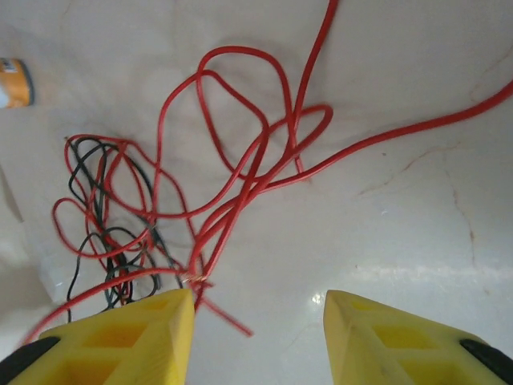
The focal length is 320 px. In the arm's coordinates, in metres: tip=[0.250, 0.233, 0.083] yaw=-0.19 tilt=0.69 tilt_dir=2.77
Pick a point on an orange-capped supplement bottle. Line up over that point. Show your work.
Orange-capped supplement bottle: pixel (17, 88)
Going straight down, the gripper lands at: (355, 225)
Offset right in the picture ≈ -0.377 m
Offset up in the picture ≈ 0.052 m
Picture right, in the arm's axes = (cos(yaw), sin(yaw)) = (cos(-0.19), sin(-0.19)) = (0.982, -0.189)
Picture up, in the arm's axes = (-sin(yaw), cos(yaw)) = (0.189, 0.982)
Move = offset right × picture right + offset up × picture up = -0.377 × (0.982, -0.189) + 0.052 × (0.189, 0.982) = (-0.360, 0.122) m
New position = tip + move = (0.250, 0.233) + (-0.360, 0.122) = (-0.110, 0.355) m
Distance to move = √((-0.360)² + 0.122²) = 0.380 m
Lined up before the move (within 0.02 m)? 0.380 ≥ 0.02, so no
